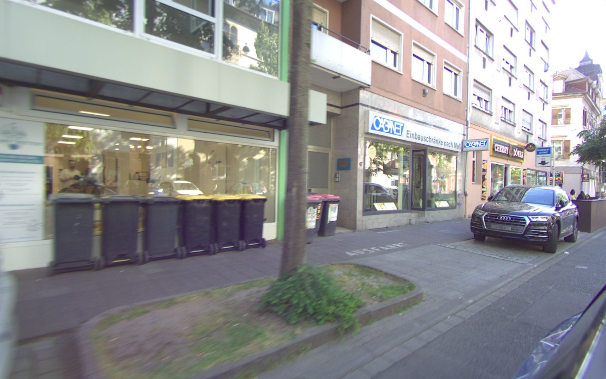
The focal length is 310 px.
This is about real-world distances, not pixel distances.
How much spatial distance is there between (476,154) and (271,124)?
13.5 metres

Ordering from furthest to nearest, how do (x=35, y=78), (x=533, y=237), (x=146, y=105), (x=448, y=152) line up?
(x=448, y=152) → (x=533, y=237) → (x=146, y=105) → (x=35, y=78)

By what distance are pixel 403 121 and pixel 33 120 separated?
969 cm

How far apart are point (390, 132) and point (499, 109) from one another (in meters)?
11.1

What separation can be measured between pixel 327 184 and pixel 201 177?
14.4 ft

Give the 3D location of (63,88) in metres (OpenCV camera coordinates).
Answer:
(-3.48, -1.39, 4.62)

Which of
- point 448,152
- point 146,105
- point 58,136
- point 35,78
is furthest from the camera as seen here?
point 448,152

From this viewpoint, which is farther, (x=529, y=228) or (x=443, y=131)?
(x=443, y=131)

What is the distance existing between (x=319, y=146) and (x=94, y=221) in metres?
6.65

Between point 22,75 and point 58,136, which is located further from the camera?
point 58,136

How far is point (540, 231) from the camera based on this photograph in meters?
7.55

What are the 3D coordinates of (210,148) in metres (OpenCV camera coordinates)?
(-2.93, -1.18, 10.33)

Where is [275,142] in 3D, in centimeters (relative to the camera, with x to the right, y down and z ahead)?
(-57, -99, 740)

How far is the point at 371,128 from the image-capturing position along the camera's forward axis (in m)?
9.55

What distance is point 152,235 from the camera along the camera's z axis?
5.10 meters

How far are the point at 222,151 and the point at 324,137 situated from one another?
3.26 m

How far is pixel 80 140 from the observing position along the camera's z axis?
1240 cm

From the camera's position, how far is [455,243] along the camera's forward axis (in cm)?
806

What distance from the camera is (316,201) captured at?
717 centimetres

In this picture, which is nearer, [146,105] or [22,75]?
[22,75]

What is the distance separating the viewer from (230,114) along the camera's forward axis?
6.42 metres

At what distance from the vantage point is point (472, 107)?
14.9 m

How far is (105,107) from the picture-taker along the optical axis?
536 cm
